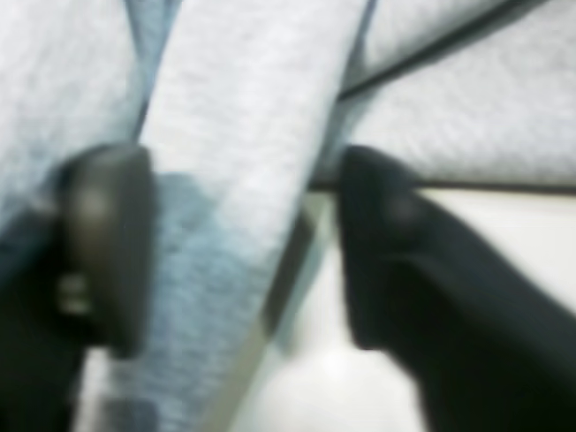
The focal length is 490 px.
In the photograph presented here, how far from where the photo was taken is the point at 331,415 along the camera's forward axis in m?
0.117

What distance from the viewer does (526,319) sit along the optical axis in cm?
6.3

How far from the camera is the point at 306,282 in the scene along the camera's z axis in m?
0.131

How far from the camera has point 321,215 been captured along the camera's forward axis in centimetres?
13.5

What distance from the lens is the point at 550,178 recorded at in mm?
122
